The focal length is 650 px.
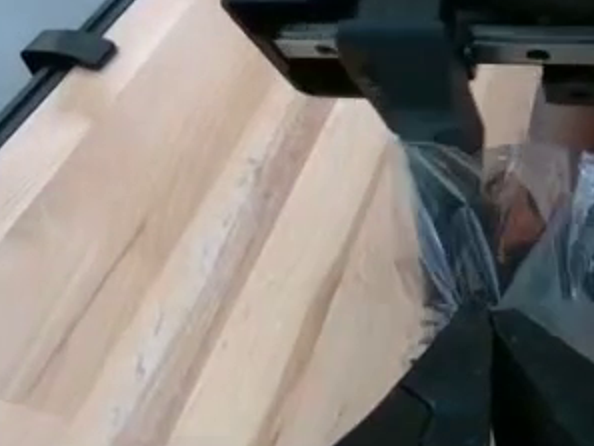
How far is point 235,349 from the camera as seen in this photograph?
12.93 inches

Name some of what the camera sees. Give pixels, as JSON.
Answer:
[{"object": "clear packet", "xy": [449, 247]}]

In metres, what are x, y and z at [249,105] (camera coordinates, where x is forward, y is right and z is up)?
(0.433, -0.029, 0.077)

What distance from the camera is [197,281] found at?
35.5cm

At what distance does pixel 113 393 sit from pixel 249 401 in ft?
0.210

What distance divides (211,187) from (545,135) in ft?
0.636

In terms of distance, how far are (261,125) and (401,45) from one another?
27.3 cm

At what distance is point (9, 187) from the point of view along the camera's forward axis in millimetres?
411

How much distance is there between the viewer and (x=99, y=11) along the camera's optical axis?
1.667ft

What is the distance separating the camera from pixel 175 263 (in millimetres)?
364

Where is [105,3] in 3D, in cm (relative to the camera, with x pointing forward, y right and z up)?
(51.4, -13.9, 16.4)

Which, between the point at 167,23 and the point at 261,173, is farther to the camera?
the point at 167,23

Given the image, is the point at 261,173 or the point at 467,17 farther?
the point at 261,173

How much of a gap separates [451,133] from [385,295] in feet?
0.589

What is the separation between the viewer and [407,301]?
33.0 cm

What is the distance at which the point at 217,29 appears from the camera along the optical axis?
1.593ft

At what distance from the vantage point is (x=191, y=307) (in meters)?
0.346

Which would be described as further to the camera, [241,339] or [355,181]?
[355,181]
